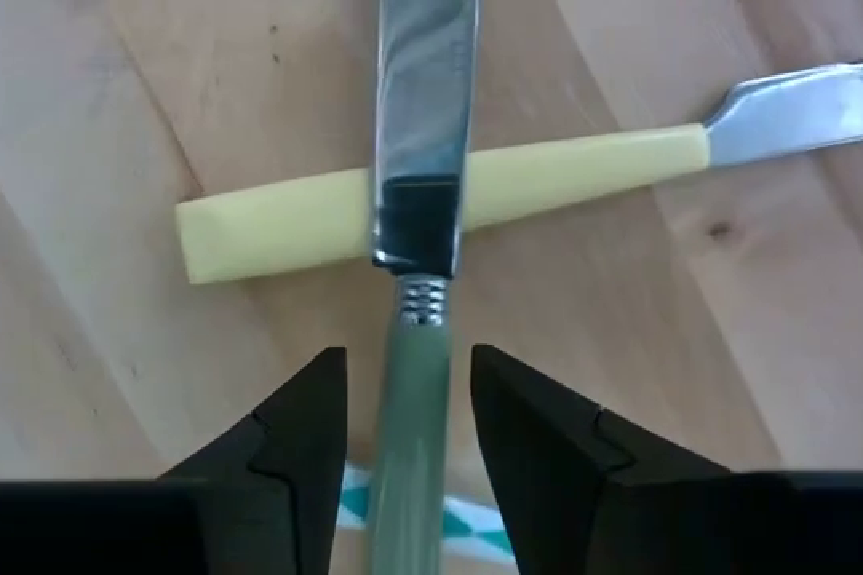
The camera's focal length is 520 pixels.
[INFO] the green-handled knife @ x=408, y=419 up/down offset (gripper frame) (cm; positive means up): -0.8
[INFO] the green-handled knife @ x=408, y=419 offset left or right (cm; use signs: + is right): -0.3
